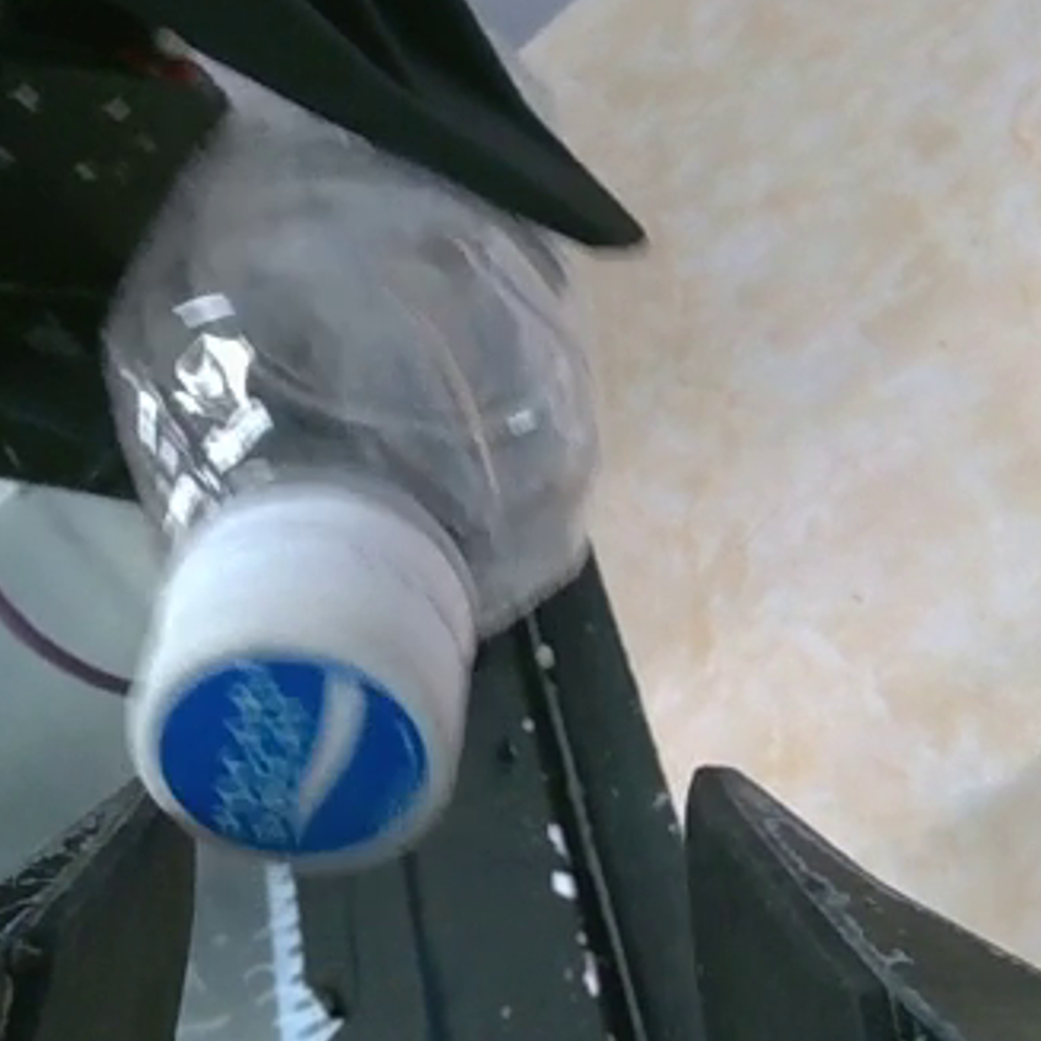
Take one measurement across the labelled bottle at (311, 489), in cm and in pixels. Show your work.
Physical span: about 5.5 cm
Endpoints: (144, 499), (592, 473)
Apparent span = sqrt((592 - 144)^2 + (499 - 473)^2) = 449 px
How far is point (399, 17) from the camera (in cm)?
19.9
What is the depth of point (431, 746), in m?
0.125
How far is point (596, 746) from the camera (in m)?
0.457
